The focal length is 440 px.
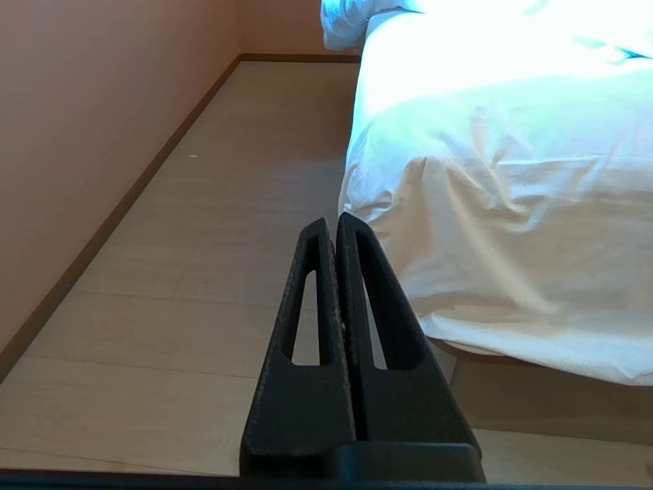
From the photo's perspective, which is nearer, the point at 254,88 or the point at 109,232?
the point at 109,232

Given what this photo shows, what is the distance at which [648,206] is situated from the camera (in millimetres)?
473

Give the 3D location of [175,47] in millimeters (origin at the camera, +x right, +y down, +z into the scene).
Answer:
(-570, -748, 1640)

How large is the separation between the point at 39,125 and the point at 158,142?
60.8cm

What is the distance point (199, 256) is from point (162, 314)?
0.21 metres

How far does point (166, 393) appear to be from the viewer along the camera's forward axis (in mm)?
844

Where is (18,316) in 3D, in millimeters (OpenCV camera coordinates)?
(-664, 153, 900)

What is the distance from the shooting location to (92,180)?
115.2 cm

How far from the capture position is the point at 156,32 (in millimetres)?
1485

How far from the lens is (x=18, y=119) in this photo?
884mm

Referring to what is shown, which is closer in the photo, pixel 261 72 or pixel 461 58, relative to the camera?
pixel 461 58

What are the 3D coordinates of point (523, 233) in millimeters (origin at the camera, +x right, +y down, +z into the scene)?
(215, -12, 501)

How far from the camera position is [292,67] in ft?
7.98

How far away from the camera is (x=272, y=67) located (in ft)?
7.97

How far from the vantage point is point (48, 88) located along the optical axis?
96.8 centimetres

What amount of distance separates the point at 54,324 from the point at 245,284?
0.45 m

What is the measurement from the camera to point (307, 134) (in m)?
1.76

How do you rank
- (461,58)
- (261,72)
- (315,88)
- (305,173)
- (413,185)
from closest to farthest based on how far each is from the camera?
(413,185)
(461,58)
(305,173)
(315,88)
(261,72)

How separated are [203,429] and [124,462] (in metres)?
0.14

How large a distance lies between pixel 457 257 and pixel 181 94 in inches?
60.28

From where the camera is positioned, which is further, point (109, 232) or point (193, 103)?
point (193, 103)

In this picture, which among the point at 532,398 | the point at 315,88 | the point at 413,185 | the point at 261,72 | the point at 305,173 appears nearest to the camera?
the point at 413,185

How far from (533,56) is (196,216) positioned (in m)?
0.97
